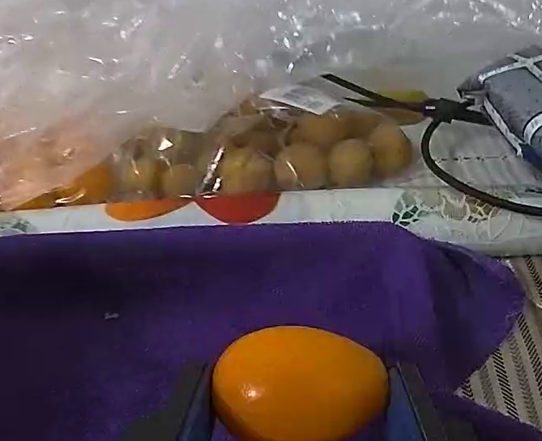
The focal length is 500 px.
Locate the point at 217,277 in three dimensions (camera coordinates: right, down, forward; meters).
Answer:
(-0.021, 0.023, 0.197)

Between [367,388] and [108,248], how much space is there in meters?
0.133

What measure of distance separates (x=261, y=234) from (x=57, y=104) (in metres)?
0.155

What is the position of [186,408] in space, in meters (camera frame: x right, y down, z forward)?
(-0.017, 0.037, 0.094)

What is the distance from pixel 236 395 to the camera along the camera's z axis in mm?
105

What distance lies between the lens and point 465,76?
24.3 cm

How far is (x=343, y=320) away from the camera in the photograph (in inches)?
7.03

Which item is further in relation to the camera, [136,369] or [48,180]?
[48,180]

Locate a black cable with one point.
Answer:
(483, 198)

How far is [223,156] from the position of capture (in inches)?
9.85

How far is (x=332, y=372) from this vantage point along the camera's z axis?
0.107m

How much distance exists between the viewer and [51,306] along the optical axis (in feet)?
0.687

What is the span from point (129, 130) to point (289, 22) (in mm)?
104

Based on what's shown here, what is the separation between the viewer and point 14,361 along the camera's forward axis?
0.638ft

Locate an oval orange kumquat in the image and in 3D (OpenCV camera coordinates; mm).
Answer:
[299,387], at (6, 36, 104)

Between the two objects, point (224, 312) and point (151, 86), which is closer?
point (224, 312)

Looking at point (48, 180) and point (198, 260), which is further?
point (48, 180)

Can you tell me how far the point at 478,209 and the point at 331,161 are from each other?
0.259 ft

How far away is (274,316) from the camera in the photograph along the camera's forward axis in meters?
0.191
